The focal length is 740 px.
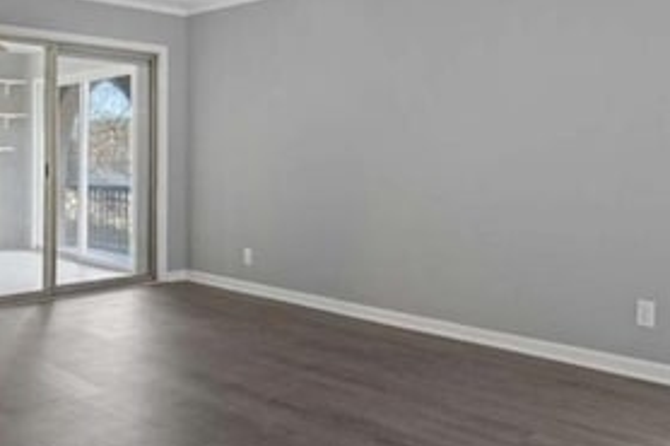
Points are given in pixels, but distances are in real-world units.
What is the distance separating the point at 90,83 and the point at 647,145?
15.8ft

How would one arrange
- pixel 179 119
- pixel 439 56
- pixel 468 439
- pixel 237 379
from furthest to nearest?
pixel 179 119, pixel 439 56, pixel 237 379, pixel 468 439

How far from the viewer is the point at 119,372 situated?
13.9 ft

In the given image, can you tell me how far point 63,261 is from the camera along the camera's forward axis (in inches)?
261

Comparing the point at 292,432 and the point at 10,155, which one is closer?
the point at 292,432

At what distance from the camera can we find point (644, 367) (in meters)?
3.91

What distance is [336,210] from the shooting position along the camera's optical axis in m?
5.69

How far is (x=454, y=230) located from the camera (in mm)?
4842

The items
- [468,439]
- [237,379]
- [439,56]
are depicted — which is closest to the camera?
[468,439]

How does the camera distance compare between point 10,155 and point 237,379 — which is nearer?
point 237,379

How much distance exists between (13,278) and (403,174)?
3.38 meters

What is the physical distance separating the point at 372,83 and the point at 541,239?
179cm

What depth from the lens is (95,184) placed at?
6841mm

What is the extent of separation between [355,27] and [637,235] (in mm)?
2634

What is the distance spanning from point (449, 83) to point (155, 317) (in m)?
2.73

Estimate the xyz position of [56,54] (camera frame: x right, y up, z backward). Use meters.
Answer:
(-2.30, 1.42, -6.26)

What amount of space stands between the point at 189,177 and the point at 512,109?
12.0 feet

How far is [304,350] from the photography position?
4.66 m

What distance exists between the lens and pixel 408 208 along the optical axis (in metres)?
5.14

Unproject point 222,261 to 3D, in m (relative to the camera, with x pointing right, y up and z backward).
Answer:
(-0.98, -0.32, -6.83)

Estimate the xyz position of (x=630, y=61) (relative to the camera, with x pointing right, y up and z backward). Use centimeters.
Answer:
(162, 88, -384)

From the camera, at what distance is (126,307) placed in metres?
5.99
